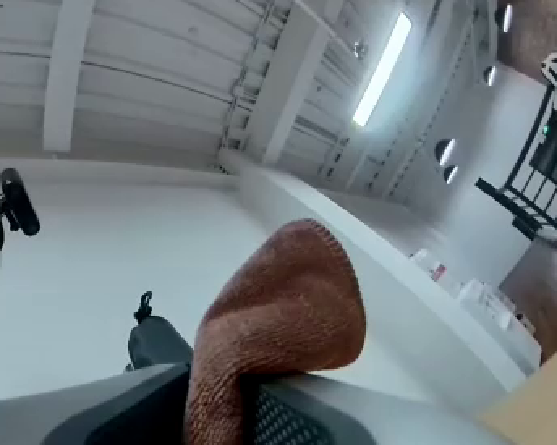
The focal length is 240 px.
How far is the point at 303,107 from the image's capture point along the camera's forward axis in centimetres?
248.2

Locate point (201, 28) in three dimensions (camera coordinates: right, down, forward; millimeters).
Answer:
(-441, -1325, 1355)

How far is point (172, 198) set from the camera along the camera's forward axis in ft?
4.41

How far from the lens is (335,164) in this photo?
11.861 ft

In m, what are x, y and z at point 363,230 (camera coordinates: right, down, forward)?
(0.563, 0.050, 1.638)

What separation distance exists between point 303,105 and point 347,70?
75.9cm

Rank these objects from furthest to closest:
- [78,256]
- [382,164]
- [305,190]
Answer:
[382,164] → [305,190] → [78,256]

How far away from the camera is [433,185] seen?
5513 millimetres

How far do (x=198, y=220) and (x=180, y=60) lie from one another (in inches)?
43.94

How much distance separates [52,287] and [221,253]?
2.390ft

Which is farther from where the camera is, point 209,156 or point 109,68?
point 209,156

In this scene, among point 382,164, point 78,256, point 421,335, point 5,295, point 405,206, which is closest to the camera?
point 5,295

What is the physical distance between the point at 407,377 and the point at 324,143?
2.69m

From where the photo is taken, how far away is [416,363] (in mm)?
1079

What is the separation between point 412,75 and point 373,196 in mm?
2399

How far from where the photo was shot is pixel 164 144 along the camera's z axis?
5.448ft

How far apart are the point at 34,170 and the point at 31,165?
31 millimetres

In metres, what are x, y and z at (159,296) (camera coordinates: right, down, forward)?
(-0.395, 0.255, 0.733)

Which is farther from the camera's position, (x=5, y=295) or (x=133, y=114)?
(x=133, y=114)

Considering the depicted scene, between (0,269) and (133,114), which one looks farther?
(133,114)

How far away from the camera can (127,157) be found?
1.23m

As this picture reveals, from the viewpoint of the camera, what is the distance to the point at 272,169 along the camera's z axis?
2069mm

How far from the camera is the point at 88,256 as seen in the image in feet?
2.28
